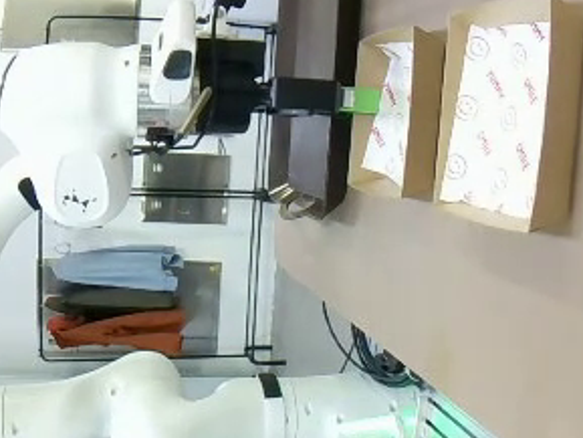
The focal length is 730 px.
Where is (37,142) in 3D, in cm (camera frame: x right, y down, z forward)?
(-22.9, -7.4, 63.7)

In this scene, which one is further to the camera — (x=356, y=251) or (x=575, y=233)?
(x=356, y=251)

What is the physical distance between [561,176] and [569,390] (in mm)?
126

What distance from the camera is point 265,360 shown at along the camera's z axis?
437.4 cm

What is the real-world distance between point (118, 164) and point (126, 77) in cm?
8.1

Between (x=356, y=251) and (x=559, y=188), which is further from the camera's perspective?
(x=356, y=251)

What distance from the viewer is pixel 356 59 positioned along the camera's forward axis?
0.792 metres

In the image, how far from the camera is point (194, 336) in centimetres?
430.3

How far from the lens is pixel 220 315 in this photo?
170.65 inches

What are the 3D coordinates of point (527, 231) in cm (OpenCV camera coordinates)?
(14.1, 0.5, 42.5)

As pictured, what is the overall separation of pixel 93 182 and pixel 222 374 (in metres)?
3.831

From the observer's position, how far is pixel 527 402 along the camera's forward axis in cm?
44.3

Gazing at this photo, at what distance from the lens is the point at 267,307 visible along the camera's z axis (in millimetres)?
4372

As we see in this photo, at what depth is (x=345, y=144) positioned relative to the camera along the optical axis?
80.0 cm

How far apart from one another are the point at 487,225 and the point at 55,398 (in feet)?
2.044

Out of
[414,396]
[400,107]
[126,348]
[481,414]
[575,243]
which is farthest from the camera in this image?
[126,348]

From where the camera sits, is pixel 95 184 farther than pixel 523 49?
Yes

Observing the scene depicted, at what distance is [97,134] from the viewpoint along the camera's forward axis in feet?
2.079

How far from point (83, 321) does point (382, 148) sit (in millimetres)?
3764

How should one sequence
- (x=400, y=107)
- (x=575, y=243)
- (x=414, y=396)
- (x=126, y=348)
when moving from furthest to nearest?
1. (x=126, y=348)
2. (x=414, y=396)
3. (x=400, y=107)
4. (x=575, y=243)

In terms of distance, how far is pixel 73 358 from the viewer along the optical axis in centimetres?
416.3

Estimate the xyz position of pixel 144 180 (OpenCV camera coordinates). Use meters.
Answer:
(-0.862, -0.237, 4.256)

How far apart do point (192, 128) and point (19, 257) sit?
376.1 cm
